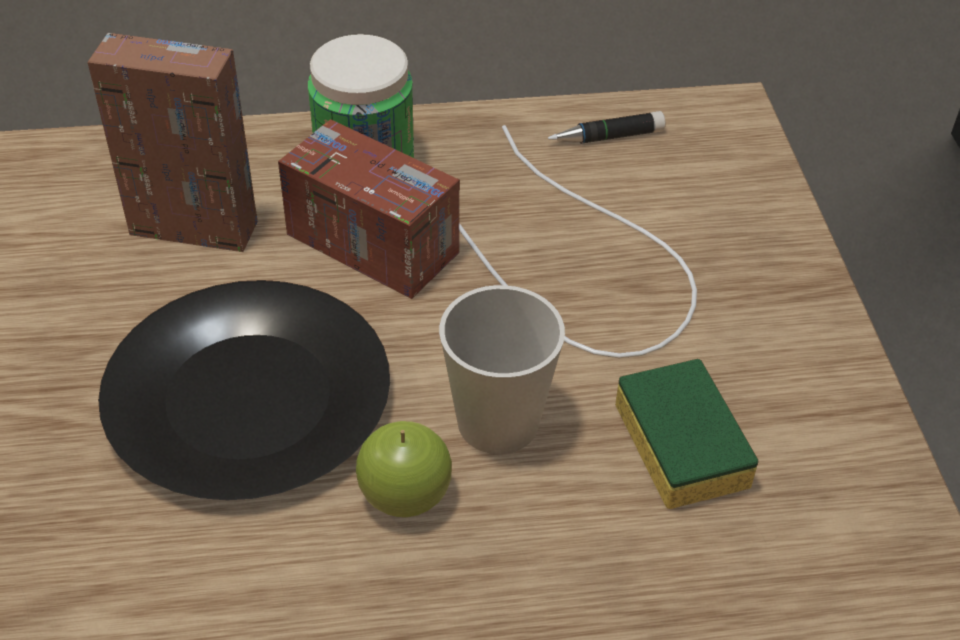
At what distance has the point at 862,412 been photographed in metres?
0.901

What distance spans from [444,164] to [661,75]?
5.388ft

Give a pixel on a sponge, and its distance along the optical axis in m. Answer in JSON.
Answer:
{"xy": [685, 433], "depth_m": 0.848}

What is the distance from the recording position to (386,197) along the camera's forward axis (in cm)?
93.3

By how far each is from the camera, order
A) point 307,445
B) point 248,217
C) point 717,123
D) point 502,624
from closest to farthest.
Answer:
point 502,624
point 307,445
point 248,217
point 717,123

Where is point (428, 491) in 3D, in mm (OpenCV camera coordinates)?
(-32, 106, 803)

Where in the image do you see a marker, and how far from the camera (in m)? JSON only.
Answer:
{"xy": [613, 128], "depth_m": 1.091}

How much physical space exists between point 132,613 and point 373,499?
15.9 cm

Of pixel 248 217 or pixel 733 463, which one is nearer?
pixel 733 463

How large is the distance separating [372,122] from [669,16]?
6.267 feet

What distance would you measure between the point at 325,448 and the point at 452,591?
13.2 centimetres

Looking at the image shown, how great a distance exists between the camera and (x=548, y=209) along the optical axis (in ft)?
3.414

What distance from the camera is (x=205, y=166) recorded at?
0.942m

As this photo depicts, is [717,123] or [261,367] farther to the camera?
[717,123]

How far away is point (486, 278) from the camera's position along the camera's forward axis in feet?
3.233

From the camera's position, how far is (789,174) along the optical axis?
1.076 metres

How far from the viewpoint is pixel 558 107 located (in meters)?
1.132

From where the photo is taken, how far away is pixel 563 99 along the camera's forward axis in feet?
3.741

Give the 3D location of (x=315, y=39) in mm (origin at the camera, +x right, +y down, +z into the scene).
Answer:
(-341, -581, 2693)
